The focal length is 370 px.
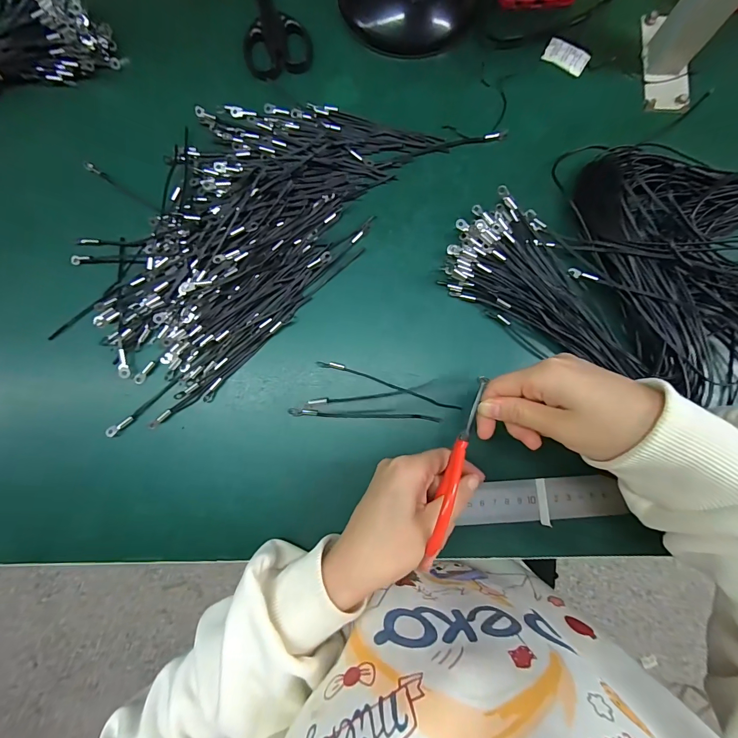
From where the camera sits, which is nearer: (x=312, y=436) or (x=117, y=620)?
(x=312, y=436)

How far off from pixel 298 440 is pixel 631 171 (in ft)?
1.17

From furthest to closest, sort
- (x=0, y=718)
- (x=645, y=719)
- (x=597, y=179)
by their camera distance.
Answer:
1. (x=0, y=718)
2. (x=597, y=179)
3. (x=645, y=719)

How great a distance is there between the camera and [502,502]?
299mm

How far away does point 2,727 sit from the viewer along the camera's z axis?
901mm

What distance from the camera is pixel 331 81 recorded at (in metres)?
0.35

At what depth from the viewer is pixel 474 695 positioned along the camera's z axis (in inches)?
7.66

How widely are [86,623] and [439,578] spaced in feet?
3.66

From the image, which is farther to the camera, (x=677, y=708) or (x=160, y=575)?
(x=160, y=575)

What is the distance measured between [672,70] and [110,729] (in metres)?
0.69

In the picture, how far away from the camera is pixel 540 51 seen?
35.0 cm

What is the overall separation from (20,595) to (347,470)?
1206mm

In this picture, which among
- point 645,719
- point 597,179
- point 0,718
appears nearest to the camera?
point 645,719

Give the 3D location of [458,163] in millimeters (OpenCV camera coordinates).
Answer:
(81, -187, 338)

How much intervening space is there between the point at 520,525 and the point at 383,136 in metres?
0.36

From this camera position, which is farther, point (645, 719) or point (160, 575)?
point (160, 575)

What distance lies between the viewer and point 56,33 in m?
0.32

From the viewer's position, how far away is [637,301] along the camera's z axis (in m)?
0.29

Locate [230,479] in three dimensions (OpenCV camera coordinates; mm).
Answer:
(-115, 92, 307)

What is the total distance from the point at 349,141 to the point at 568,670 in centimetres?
41.7

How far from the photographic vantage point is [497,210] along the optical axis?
1.090ft

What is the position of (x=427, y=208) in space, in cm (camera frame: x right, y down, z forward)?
(5.2, -14.5, 33.3)

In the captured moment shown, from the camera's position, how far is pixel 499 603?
27.7cm
